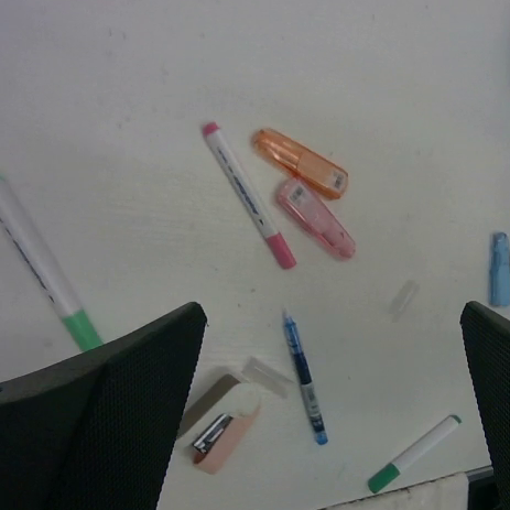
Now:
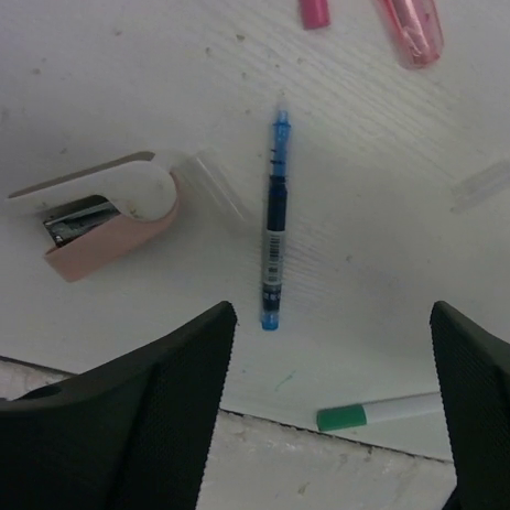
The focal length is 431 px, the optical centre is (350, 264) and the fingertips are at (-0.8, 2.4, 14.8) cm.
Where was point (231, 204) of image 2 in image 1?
[277, 380]
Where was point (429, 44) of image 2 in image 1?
[348, 247]
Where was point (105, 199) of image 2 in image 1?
[223, 415]
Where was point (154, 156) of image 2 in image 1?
[234, 376]
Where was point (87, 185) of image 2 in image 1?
[215, 412]
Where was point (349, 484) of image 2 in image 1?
out of view
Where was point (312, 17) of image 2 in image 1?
[286, 263]
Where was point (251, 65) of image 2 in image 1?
[262, 301]
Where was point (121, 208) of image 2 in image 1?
[234, 415]
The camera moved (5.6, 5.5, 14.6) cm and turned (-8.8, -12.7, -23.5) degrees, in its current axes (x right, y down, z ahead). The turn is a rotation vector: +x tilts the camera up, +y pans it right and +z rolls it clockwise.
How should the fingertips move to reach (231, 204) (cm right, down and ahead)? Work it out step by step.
Same point in image 1: (277, 380)
Lens distortion: small
With the camera's turn undone = (277, 380) rotated by (8.8, 12.7, 23.5) degrees = (346, 293)
Shift in x = 346 - 231 = 115 px
Pixels from centre = 346 - 350 = -4 px
Depth = (focal length * move right - pixels from centre * move ahead) / shift = (431 * 5.6 - (-4) * 14.6) / 115 = (2413.6 - (-58.4)) / 115 = 2472 / 115 = 21.5 cm
Right of the camera = (x - centre x) * depth / focal length = (231 - 350) * 21.5 / 431 = -5.9 cm
Down from the camera = (y - centre y) * depth / focal length = (204 - 264) * 21.5 / 431 = -3.0 cm
From the fingertips = (right, down, depth) - fingertips = (-5.9, -3.0, 21.5) - (-0.8, 2.4, 14.8) = (-5.1, -5.4, 6.7) cm
Between the fingers? no
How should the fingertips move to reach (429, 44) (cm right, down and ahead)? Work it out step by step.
Same point in image 1: (348, 247)
Lens distortion: small
With the camera's turn undone = (348, 247) rotated by (8.8, 12.7, 23.5) degrees = (465, 201)
Shift in y = 201 - 44 = 157 px
Pixels from centre = 201 - 264 = -63 px
Depth = (focal length * move down - pixels from centre * move ahead) / shift = (431 * 5.5 - (-63) * 14.6) / 157 = (2370.5 - (-919.8)) / 157 = 3290.3 / 157 = 21.0 cm
Right of the camera = (x - centre x) * depth / focal length = (429 - 350) * 21.0 / 431 = 3.8 cm
Down from the camera = (y - centre y) * depth / focal length = (44 - 264) * 21.0 / 431 = -10.7 cm
From the fingertips = (right, down, depth) - fingertips = (3.8, -10.7, 21.0) - (-0.8, 2.4, 14.8) = (4.6, -13.1, 6.2) cm
Between the fingers? no
